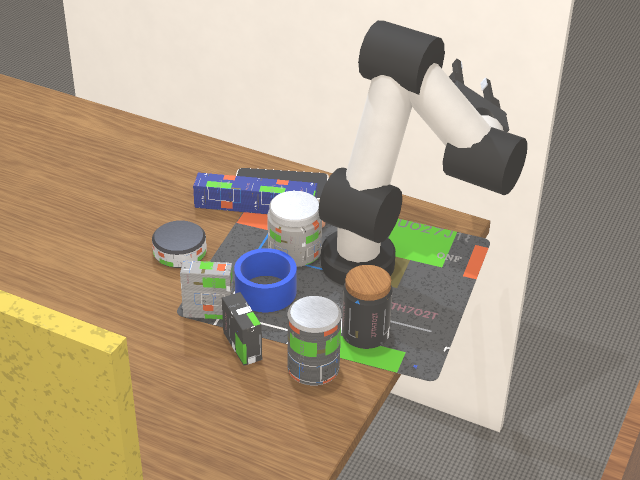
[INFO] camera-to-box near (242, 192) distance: 1.93 meters
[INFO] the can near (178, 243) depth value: 1.83 meters
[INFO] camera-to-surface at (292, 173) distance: 2.03 meters
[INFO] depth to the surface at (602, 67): 3.94 meters
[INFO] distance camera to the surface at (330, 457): 1.55 meters
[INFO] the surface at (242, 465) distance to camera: 1.53 meters
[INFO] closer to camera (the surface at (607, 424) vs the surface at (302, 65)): the surface at (302, 65)
